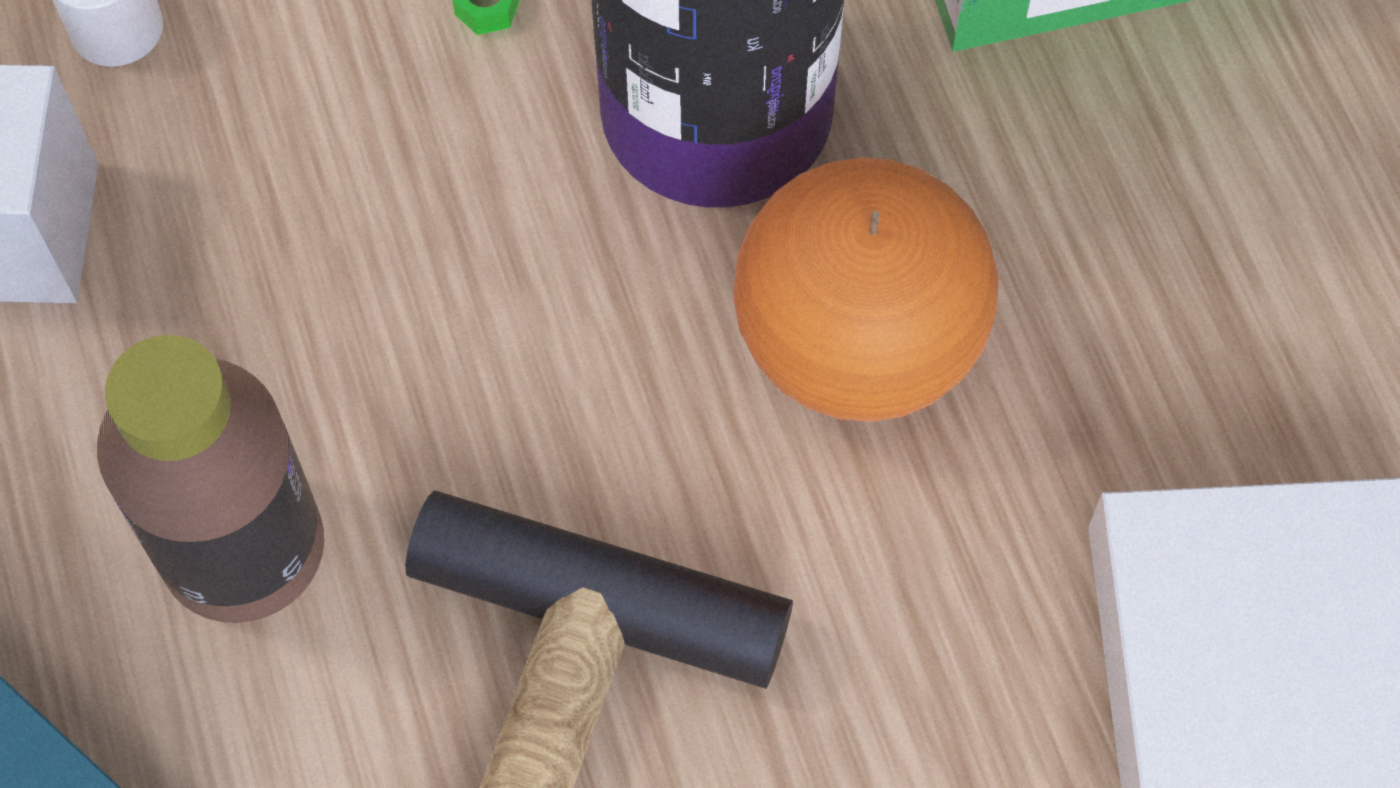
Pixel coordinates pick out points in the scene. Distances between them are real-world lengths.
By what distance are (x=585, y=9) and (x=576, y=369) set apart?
0.432ft

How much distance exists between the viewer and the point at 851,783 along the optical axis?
68.9 centimetres

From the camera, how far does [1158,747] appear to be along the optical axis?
663mm

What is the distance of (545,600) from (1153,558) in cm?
17.4

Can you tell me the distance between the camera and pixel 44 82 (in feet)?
2.351

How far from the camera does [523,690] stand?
26.72 inches

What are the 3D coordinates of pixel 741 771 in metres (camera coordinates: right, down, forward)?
(0.012, 0.108, 0.691)

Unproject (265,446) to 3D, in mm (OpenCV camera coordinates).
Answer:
(-116, 14, 642)

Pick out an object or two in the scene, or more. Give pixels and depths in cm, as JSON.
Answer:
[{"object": "bottle", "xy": [208, 480], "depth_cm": 63.1}]

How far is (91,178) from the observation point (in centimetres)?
76.5

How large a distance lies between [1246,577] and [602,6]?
247 millimetres

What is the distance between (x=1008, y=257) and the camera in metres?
0.759

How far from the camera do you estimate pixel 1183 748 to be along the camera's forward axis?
663mm

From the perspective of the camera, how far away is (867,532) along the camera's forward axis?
0.721 meters

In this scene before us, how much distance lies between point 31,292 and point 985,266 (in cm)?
29.4

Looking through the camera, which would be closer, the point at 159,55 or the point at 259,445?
the point at 259,445

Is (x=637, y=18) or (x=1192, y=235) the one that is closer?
(x=637, y=18)

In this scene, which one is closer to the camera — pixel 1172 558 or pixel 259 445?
pixel 259 445
